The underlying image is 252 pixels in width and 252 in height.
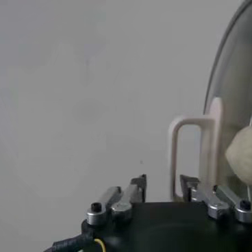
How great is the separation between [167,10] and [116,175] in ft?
1.299

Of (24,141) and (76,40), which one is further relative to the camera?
(24,141)

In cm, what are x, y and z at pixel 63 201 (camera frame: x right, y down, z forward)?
(-15.0, 18.3, 56.2)

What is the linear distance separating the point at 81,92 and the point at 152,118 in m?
0.172

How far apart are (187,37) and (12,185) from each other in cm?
54.9

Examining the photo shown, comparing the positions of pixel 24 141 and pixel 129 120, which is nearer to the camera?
pixel 129 120

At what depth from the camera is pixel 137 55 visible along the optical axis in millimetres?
512

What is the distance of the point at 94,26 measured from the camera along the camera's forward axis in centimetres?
51.9

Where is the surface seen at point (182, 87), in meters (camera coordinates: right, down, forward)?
(0.130, -0.089, 0.506)

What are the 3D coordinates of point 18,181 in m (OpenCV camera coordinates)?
(-0.261, 0.135, 0.579)

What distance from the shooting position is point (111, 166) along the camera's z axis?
0.538m

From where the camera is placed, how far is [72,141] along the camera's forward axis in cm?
54.6

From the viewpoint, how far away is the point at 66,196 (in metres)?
0.559

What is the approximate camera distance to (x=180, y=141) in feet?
1.686

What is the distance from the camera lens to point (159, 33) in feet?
1.653

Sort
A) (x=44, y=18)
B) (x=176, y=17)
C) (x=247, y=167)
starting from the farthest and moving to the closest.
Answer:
1. (x=44, y=18)
2. (x=176, y=17)
3. (x=247, y=167)

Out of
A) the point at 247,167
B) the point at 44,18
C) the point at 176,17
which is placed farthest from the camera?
the point at 44,18

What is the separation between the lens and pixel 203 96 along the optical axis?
50.3 centimetres

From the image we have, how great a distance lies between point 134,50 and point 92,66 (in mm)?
103

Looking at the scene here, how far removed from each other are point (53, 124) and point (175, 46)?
13.18 inches

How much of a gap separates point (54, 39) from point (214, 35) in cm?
36.5

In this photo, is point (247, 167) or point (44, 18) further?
point (44, 18)

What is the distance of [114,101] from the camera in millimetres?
526
